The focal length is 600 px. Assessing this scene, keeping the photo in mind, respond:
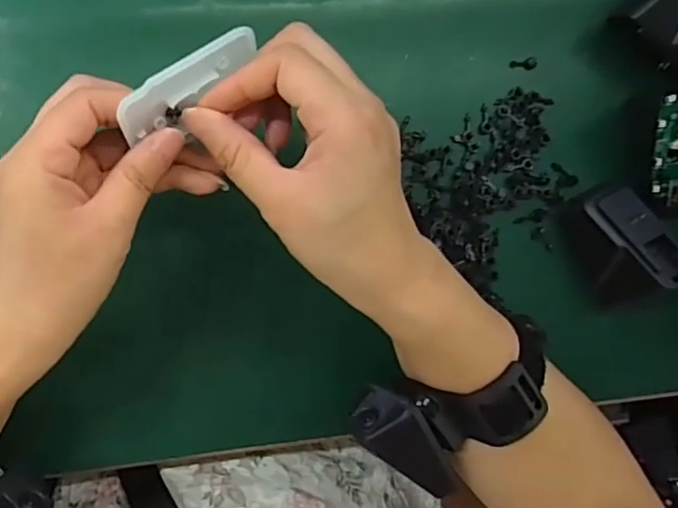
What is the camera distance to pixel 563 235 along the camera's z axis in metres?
0.37

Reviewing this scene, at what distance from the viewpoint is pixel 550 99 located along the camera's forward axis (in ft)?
1.21

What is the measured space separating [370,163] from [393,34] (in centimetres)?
14.0

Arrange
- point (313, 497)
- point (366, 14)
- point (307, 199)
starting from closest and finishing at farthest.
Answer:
point (307, 199)
point (366, 14)
point (313, 497)

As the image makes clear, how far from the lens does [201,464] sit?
382 mm

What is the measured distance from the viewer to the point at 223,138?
9.84 inches

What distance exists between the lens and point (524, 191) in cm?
37.0

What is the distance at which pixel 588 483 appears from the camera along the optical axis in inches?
12.33

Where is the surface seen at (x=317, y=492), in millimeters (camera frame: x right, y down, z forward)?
(-16, 151, 388)

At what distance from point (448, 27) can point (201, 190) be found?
0.18 meters

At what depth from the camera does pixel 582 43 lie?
37.6 centimetres

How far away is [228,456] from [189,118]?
237 millimetres

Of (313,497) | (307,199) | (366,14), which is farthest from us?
(313,497)

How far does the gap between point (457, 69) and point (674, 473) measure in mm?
501

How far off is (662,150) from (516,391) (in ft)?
0.56

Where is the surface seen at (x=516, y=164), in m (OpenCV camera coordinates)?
(0.100, -0.052, 0.369)

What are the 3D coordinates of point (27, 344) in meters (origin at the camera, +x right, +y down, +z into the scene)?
(-0.124, 0.036, 0.226)

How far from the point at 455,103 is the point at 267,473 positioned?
254 mm

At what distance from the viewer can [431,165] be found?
1.171 ft

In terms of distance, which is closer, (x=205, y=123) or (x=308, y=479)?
(x=205, y=123)

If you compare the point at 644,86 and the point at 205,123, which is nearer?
the point at 205,123

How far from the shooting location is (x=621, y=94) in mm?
372
